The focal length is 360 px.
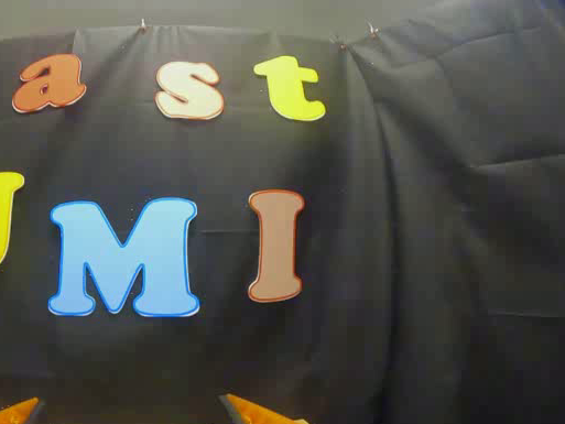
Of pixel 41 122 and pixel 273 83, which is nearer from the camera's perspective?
pixel 41 122

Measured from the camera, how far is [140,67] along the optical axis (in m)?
0.907

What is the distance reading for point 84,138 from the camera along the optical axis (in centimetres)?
80.0

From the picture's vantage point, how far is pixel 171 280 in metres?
0.787

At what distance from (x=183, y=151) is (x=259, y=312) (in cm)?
48.9

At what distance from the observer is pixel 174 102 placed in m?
0.904

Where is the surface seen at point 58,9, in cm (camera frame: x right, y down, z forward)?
(-109.4, -146.7, 153.7)

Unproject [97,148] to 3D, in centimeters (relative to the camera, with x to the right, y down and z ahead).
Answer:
(-44.3, -19.6, 80.4)

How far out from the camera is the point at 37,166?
0.742 meters

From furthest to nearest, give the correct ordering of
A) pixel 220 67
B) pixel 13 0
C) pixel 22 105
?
pixel 13 0 → pixel 220 67 → pixel 22 105

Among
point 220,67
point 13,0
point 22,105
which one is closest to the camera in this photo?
point 22,105

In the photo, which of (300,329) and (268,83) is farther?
(268,83)

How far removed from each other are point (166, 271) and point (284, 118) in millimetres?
573

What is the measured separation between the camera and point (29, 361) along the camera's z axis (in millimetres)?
625

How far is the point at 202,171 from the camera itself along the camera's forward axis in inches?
34.42

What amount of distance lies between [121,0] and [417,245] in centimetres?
204.6

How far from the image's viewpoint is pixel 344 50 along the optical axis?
1.147 metres

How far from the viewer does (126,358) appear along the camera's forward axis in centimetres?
71.4

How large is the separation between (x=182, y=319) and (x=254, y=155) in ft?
1.648

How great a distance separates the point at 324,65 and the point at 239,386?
1.103 meters

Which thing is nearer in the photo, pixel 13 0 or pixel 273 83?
pixel 273 83

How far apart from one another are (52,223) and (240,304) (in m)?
0.510

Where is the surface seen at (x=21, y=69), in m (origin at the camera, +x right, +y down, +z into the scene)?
(-0.697, -0.531, 0.794)
